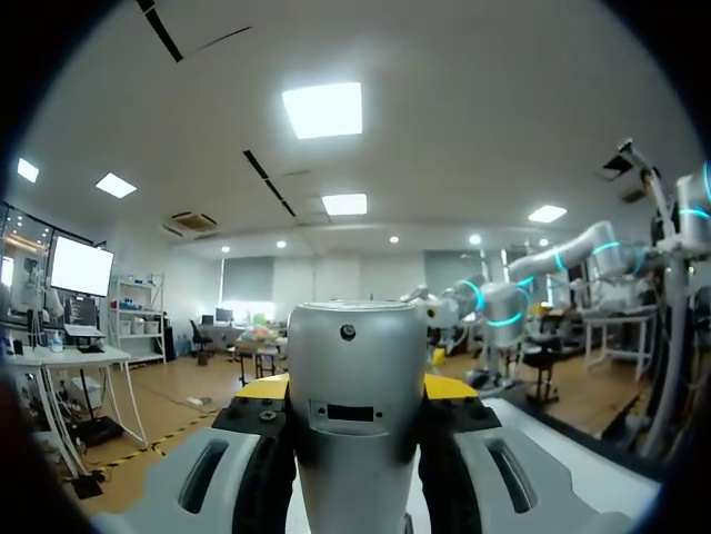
Distance from camera: which is greater, the point at 208,197 or the point at 513,277?
1. the point at 513,277
2. the point at 208,197
Answer:
2.
Estimate depth: the point at 223,177.
1. 6.48 meters
2. 3.87 meters
3. 1.38 meters
4. 2.31 meters
Answer:
4.
Between the point at 502,110 and the point at 187,268, what's closest to the camera?
1. the point at 502,110
2. the point at 187,268
Answer:
1.
Which is farther away in this picture, the point at 482,383 or the point at 489,174?
1. the point at 482,383
2. the point at 489,174
Answer:
2.
what's the real distance the point at 489,174 to the point at 513,277
1. 4.03 meters
2. 2.34 meters
Answer:
2.
